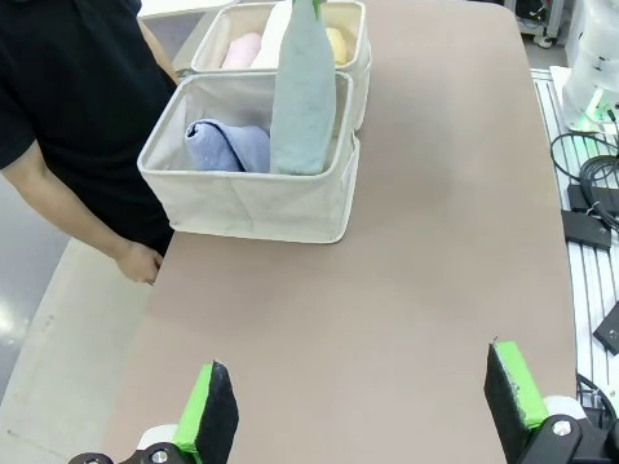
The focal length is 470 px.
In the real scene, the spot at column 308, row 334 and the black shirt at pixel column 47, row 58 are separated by 26.1 centimetres, point to point.
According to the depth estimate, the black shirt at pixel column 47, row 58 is 27.4 centimetres from the camera.
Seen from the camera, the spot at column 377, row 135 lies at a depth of 39.0 centimetres.
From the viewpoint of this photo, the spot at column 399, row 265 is 31.9 centimetres away.
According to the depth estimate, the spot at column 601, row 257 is 32.6 centimetres from the camera.
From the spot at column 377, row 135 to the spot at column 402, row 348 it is 18.8 centimetres.
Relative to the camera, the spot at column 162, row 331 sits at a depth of 31.2 centimetres.
